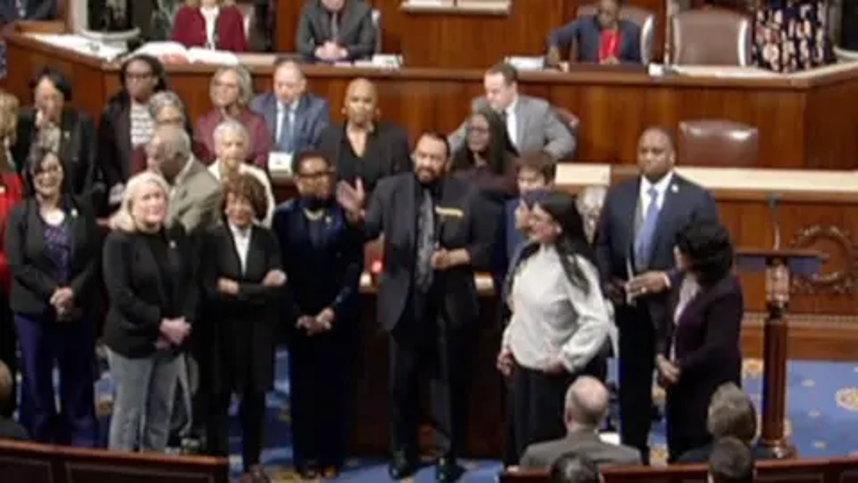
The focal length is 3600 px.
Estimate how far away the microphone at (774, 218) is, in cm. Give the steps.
Edges: (772, 193), (775, 250)
Physical size parallel to the image plane ~ 27.1 cm
Size in the image = sqrt((775 - 772)**2 + (250 - 193)**2) = 57 px
Depth = focal length * physical size / size in the image = 3600 * 27.1 / 57 = 1711.6 cm
